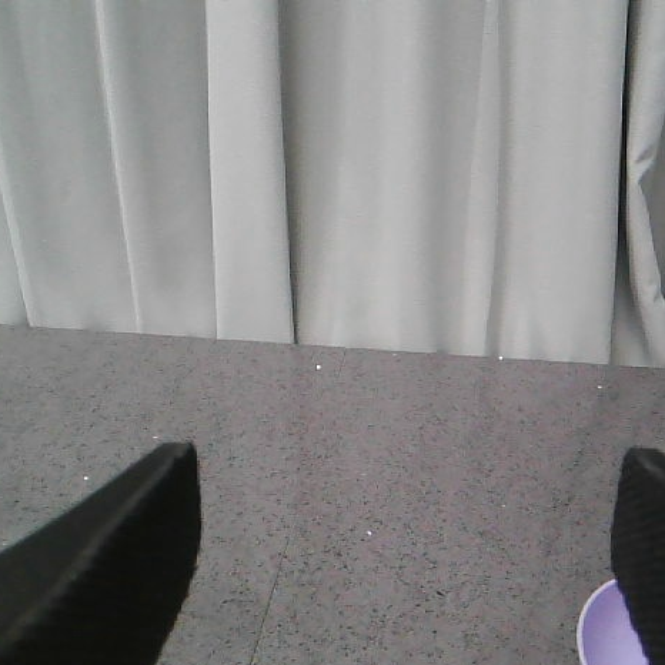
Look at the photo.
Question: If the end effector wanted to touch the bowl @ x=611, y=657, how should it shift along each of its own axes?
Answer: right 12.8 cm, down 28.6 cm and forward 23.5 cm

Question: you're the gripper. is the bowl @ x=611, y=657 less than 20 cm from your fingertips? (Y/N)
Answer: N

